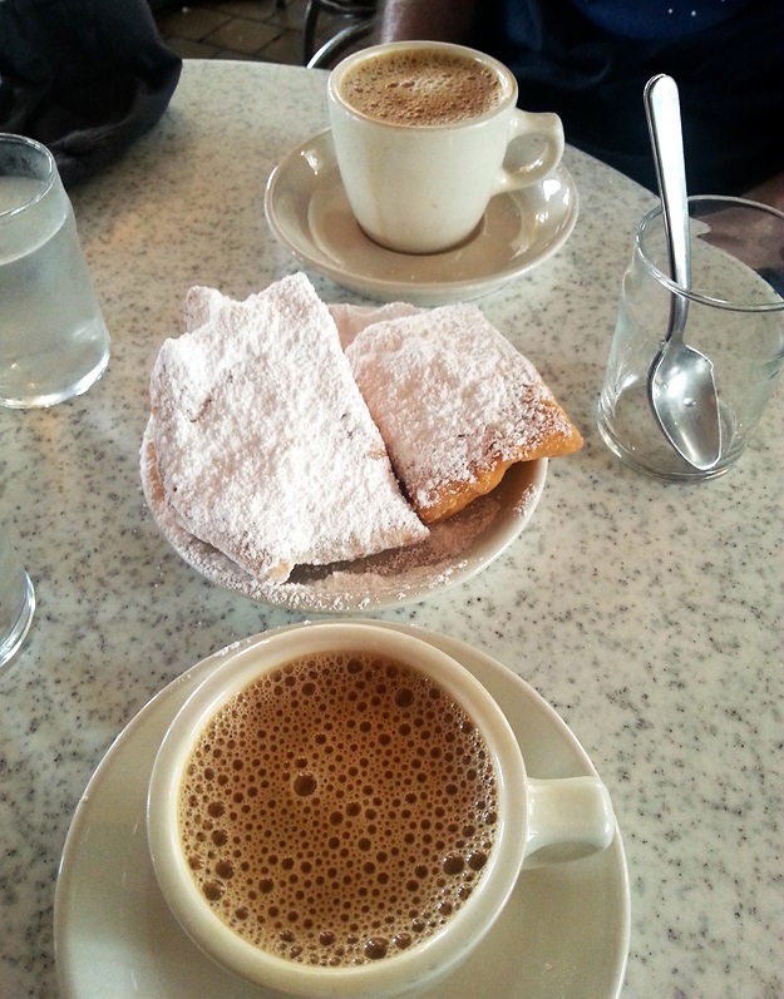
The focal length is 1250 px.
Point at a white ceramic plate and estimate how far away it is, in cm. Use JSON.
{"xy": [375, 570], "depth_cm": 41.8}
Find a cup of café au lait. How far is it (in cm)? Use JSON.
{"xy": [350, 814], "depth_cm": 34.2}
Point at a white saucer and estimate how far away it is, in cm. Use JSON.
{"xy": [164, 963], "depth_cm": 33.5}
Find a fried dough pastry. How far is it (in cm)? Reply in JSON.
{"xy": [271, 435], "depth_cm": 42.6}
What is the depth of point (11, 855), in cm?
37.0
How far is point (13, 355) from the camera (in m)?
0.48
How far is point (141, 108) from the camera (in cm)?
59.6
